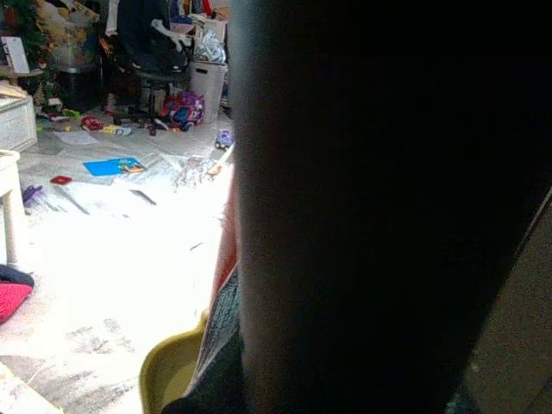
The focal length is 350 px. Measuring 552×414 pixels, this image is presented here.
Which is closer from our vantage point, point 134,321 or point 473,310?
point 473,310

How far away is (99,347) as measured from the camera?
91.8 cm

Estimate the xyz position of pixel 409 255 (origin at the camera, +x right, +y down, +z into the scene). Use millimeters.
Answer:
(22, 9, 57)

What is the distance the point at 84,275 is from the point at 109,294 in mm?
128

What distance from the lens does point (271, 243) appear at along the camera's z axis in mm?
64

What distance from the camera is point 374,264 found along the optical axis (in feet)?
0.191

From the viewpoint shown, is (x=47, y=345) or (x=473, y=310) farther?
(x=47, y=345)

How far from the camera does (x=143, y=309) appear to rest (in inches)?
41.18

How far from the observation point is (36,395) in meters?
0.797

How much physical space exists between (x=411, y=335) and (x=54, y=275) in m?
1.281

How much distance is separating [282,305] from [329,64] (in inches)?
1.70

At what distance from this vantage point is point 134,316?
1016 mm

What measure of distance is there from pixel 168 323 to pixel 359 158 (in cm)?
107.8

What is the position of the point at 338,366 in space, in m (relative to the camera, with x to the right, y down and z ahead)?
(0.012, 0.031, 0.066)

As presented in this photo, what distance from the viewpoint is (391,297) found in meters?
0.060

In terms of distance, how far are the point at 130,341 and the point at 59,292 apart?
29.3cm

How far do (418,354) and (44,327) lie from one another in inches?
44.55

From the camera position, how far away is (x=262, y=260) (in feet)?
0.220

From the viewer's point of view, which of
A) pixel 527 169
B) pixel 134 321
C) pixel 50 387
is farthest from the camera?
pixel 134 321

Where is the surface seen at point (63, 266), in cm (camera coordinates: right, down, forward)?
(-69.1, 21.0, 113.8)

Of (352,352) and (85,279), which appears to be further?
(85,279)

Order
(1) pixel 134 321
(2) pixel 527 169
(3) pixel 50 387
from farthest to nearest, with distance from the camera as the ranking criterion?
(1) pixel 134 321 → (3) pixel 50 387 → (2) pixel 527 169

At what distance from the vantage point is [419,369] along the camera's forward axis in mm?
64
